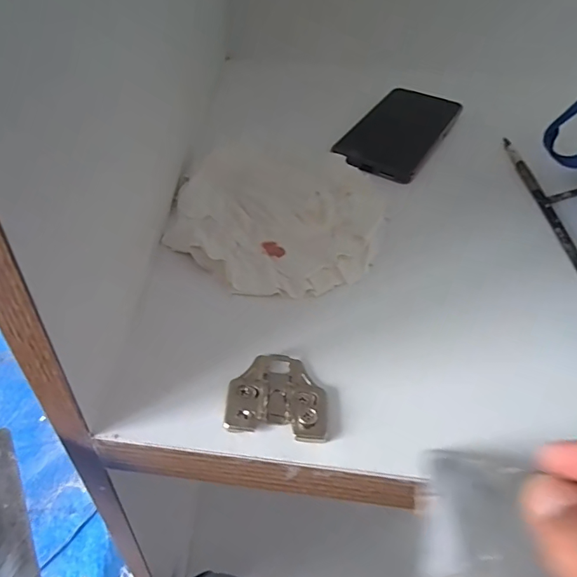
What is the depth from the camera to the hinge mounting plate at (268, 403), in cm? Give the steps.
Edge pixels: (225, 401), (327, 400)
Actual span parallel to the image plane ≈ 5.6 cm
Span in the image = √((327 - 225)² + (401 - 400)²) = 102 px
Focal length ≈ 450 px
Depth = focal length × actual span / span in the image = 450 × 5.6 / 102 = 24.7 cm
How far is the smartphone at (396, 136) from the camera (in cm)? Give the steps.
Edge pixels: (330, 150), (462, 106)
Actual span parallel to the image plane ≈ 13.8 cm
Span in the image = √((462 - 330)² + (150 - 106)²) = 139 px
Depth = focal length × actual span / span in the image = 450 × 13.8 / 139 = 44.7 cm
